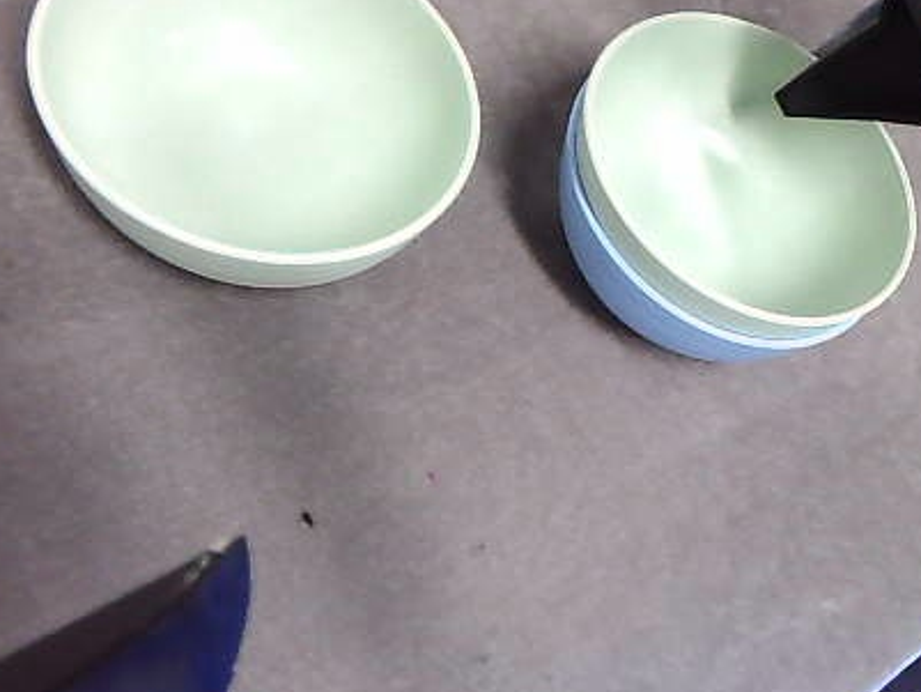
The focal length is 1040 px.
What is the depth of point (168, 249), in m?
0.313
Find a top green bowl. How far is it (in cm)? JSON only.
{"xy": [763, 219], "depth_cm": 44.6}
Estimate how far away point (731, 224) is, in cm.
44.7
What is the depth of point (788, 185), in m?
0.446
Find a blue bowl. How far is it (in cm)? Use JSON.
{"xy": [621, 288], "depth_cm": 37.5}
